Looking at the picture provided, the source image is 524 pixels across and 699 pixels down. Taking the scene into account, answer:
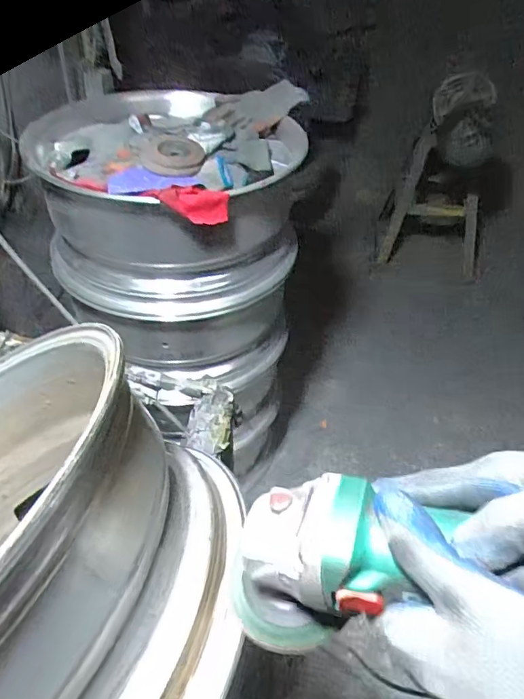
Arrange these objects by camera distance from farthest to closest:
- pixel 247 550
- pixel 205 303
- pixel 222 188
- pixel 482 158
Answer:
pixel 482 158, pixel 205 303, pixel 222 188, pixel 247 550

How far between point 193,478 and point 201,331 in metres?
0.496

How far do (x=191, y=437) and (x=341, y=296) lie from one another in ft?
4.947

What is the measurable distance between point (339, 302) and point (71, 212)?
135.3 cm

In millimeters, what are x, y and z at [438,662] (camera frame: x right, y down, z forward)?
(89, 157, 255)

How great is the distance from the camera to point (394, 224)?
211.4cm

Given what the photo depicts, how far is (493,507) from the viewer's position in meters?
0.272

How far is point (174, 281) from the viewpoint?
0.858 m

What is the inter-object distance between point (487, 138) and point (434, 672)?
4.791 feet

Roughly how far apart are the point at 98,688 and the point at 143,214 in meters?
0.602

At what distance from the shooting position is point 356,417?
4.740 feet

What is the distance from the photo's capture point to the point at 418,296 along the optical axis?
1926 millimetres

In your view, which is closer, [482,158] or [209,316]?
[209,316]

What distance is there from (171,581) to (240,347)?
0.693 m

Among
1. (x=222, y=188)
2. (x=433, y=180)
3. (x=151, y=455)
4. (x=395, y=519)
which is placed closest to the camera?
(x=395, y=519)

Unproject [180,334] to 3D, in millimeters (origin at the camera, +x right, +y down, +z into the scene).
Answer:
(-150, -27, 928)

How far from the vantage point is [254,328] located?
102.5 centimetres

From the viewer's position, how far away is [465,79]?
1.561 m

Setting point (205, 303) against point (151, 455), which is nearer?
point (151, 455)

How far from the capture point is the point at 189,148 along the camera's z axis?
2.649ft

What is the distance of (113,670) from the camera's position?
0.319 m

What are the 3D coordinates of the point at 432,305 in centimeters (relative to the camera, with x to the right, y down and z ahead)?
(65.5, -16.8, 194.4)
